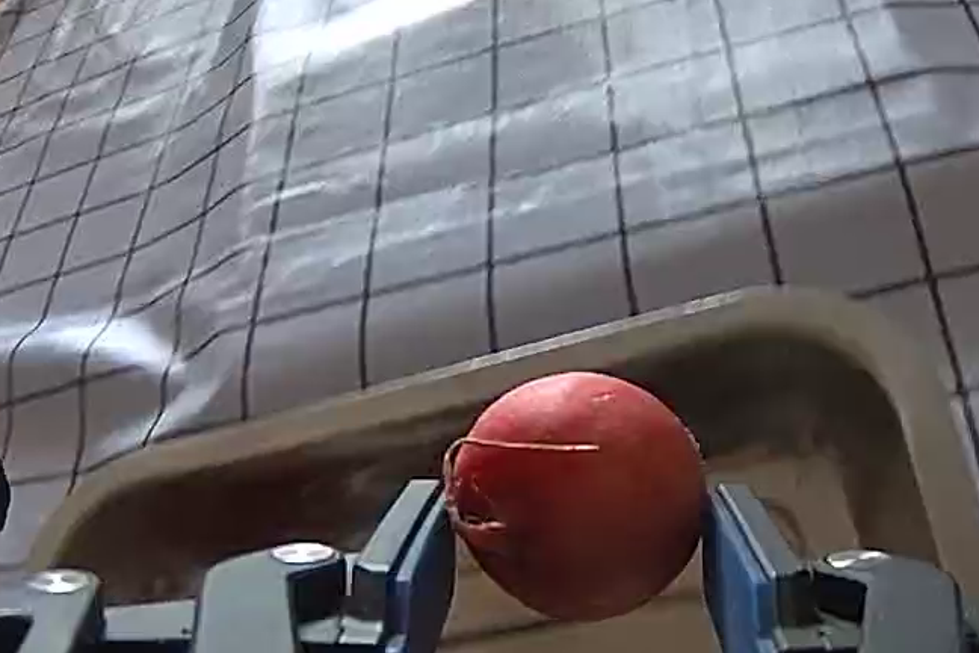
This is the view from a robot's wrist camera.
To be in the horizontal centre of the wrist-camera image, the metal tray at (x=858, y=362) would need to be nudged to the left.
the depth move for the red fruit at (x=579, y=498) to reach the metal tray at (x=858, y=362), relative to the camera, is farther
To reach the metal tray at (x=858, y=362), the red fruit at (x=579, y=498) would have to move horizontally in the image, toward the right.
